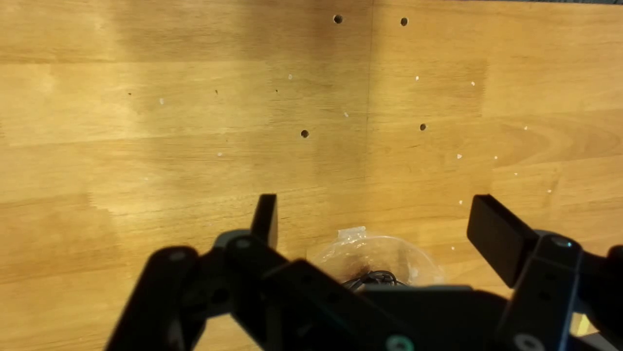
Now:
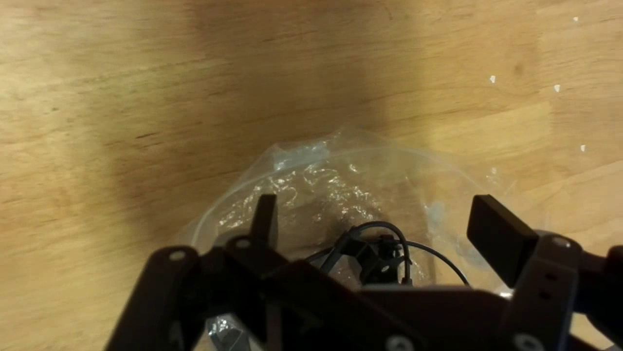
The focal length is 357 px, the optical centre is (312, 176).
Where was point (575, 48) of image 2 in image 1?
[512, 188]
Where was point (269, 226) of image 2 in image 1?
on the gripper
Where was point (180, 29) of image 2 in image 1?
[309, 173]
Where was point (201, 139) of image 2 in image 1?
[308, 222]
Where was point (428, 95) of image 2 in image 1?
[423, 208]
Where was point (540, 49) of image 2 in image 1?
[491, 188]
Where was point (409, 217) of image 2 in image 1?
[400, 267]
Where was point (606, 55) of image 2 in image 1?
[532, 193]
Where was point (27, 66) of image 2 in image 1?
[244, 187]
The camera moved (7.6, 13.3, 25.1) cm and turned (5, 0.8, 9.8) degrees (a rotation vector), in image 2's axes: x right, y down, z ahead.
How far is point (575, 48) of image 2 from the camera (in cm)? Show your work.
Same point in image 1: (512, 188)
Lens distortion: small
Without the rotation = (512, 188) rotated by (-5, -0.8, -9.8) degrees = (508, 185)
Disparity in y = 185 - 48 = 137 px
Pixels from centre = 185 - 176 = 9 px
Depth = (focal length · move down - pixels from centre · move ahead) / disparity = (357 · 13.3 - 9 · 25.1) / 137 = (4748.1 - 225.9) / 137 = 4522.2 / 137 = 33.0 cm
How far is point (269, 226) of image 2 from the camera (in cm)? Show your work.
Same point in image 1: it moves with the camera, so can't triangulate
Estimated depth ≈ 12.8 cm
